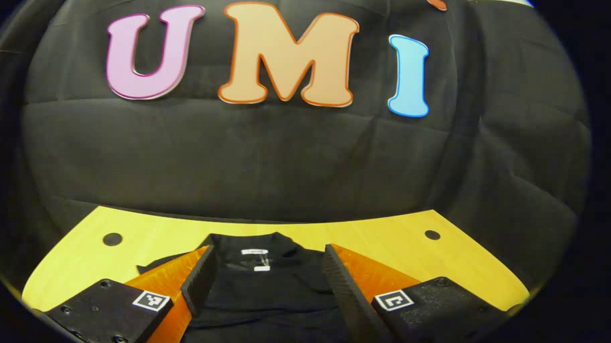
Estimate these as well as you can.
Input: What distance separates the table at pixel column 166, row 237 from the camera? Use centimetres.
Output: 38.7 centimetres
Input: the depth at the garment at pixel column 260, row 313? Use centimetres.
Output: 25.9 centimetres
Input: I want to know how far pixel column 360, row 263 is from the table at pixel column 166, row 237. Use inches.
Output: 17.7 inches
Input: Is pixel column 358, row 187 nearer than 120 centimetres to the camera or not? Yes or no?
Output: yes
